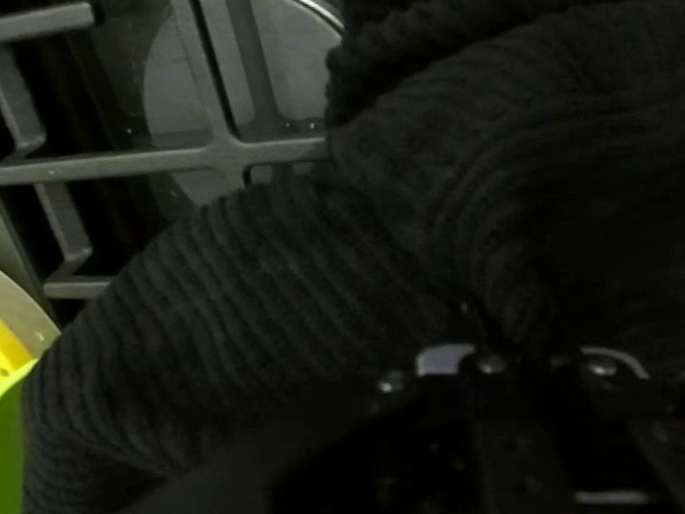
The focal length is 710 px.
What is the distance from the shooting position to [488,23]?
0.191 metres

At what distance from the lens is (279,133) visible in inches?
11.35

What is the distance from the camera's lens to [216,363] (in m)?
0.172

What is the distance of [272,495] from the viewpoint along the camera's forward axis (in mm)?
92

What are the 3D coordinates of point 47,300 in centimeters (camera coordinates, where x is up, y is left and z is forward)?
(-2.2, 14.5, 36.1)

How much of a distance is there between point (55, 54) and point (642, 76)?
268 mm

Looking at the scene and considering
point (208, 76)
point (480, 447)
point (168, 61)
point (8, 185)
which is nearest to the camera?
point (480, 447)

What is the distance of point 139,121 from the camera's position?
0.346 m

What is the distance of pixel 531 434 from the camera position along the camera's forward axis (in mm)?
98

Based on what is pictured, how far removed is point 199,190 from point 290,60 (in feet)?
0.271

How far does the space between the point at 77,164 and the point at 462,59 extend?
0.195m

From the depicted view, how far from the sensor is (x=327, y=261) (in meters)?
0.172

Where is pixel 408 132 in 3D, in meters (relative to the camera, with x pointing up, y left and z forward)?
(0.030, -0.016, 0.173)

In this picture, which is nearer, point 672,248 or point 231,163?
point 672,248

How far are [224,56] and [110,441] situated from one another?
0.167 metres

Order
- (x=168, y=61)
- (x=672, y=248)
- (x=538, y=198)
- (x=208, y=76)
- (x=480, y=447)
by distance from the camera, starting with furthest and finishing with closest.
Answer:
(x=168, y=61), (x=208, y=76), (x=672, y=248), (x=538, y=198), (x=480, y=447)

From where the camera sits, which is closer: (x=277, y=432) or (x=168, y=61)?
(x=277, y=432)

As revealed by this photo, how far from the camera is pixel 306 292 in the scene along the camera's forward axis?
0.171 m

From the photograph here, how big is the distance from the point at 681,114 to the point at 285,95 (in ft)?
0.520

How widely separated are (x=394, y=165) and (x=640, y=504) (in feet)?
0.326

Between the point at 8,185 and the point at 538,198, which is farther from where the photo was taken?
the point at 8,185

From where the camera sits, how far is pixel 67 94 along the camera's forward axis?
34.6cm

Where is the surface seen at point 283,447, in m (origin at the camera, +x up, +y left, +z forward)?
(-0.027, 0.008, 0.102)
